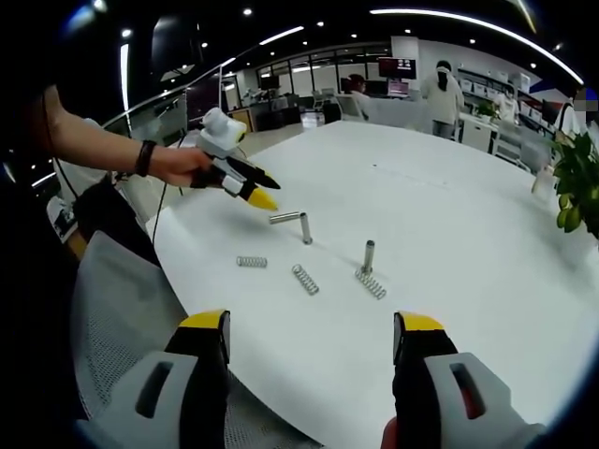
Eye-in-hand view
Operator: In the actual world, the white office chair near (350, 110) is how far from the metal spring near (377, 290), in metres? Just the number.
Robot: 2.444
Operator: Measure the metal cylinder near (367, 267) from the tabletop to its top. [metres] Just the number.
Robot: 0.056
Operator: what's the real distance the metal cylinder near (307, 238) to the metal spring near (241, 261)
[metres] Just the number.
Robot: 0.118
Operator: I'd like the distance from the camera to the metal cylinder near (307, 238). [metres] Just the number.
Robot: 0.330
